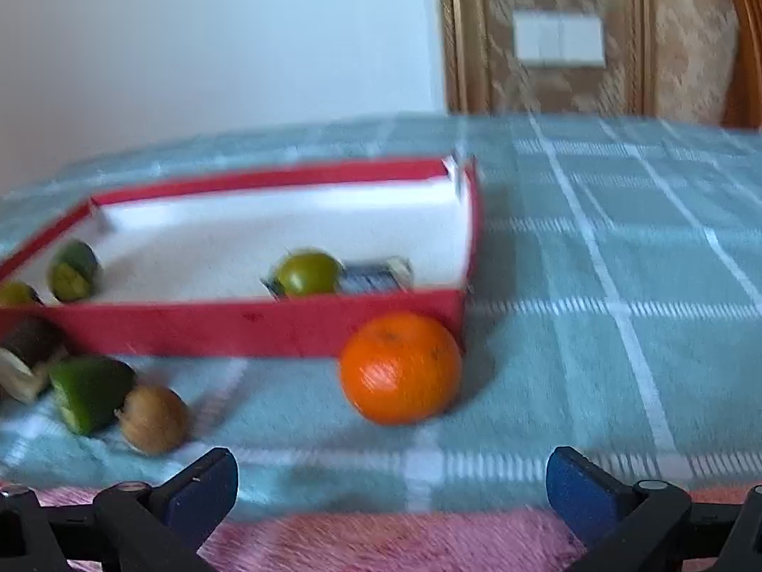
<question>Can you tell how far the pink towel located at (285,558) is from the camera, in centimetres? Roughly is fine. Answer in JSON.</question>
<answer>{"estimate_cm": 14}</answer>
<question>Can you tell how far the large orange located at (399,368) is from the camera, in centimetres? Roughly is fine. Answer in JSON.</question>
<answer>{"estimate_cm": 18}</answer>
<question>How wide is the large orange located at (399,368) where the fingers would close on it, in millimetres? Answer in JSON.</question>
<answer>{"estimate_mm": 44}</answer>
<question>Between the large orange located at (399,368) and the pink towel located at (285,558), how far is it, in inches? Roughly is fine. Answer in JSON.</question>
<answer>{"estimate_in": 3}</answer>
